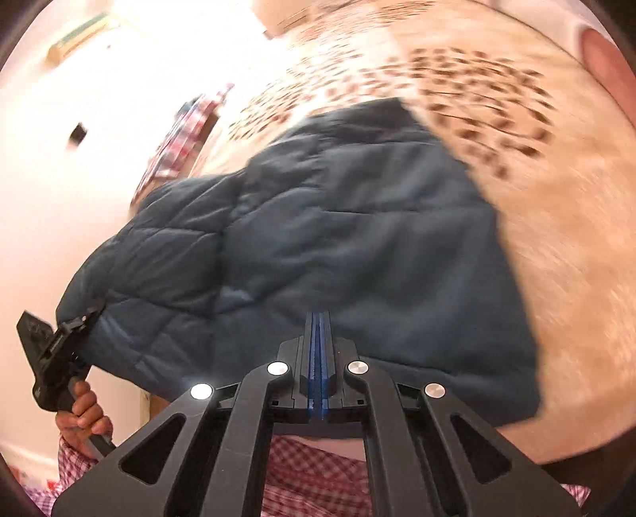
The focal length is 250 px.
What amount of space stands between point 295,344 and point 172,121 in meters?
2.49

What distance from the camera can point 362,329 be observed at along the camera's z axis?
0.18 metres

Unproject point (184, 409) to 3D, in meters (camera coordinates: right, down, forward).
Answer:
(-0.038, 0.042, 0.053)

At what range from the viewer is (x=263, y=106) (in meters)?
0.59

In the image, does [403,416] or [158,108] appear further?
[158,108]

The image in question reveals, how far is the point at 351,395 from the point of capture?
0.07m

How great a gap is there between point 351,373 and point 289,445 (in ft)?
1.05

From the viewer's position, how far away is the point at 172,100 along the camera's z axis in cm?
167.5

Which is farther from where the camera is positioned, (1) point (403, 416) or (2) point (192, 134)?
(2) point (192, 134)

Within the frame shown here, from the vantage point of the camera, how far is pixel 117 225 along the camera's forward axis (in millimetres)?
1344

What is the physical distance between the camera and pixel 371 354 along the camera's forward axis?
0.17m

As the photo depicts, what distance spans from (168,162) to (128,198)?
56.4 centimetres

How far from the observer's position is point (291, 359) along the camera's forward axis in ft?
0.28

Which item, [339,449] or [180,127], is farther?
[180,127]

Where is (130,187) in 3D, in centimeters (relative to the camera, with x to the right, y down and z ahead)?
(-143.8, -57.7, 142.5)

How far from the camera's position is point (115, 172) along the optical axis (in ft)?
4.25

